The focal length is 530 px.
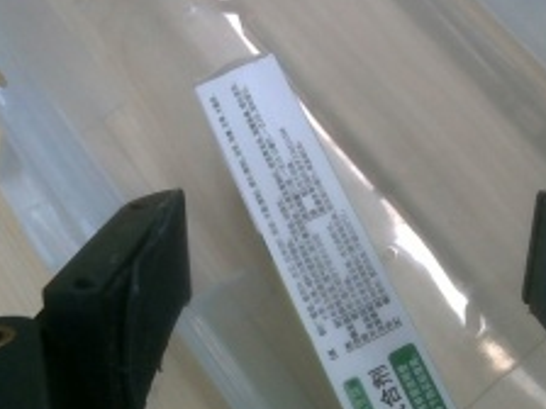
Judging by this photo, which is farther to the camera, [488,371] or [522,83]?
[522,83]

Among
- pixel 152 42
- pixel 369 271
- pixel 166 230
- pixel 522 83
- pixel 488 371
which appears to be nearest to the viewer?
pixel 166 230

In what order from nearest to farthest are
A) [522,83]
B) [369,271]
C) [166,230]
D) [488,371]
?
1. [166,230]
2. [369,271]
3. [488,371]
4. [522,83]

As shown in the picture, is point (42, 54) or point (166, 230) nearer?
point (166, 230)

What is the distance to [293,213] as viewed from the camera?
14.9cm

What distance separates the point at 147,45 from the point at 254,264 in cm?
12.6

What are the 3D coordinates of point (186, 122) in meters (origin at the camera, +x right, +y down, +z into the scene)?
(-0.042, -0.040, 0.262)

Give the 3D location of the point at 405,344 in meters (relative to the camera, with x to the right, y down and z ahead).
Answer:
(0.035, 0.037, 0.138)

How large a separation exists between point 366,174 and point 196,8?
12.4 cm

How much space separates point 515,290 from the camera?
23.0cm

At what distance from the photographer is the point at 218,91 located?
16.0cm

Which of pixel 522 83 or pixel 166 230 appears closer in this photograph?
pixel 166 230

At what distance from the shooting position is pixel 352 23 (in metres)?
0.265

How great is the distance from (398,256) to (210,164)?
9.8 cm

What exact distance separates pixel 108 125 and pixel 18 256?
2.94 inches

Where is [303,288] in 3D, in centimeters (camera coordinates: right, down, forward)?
(0.8, 2.3, 14.5)

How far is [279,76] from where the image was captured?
15.8cm

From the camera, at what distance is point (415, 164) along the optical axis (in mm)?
246

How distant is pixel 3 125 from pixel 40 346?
118mm

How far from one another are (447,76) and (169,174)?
0.143 metres

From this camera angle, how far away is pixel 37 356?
0.208 ft

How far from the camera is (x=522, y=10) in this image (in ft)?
0.846

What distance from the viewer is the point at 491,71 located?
253mm
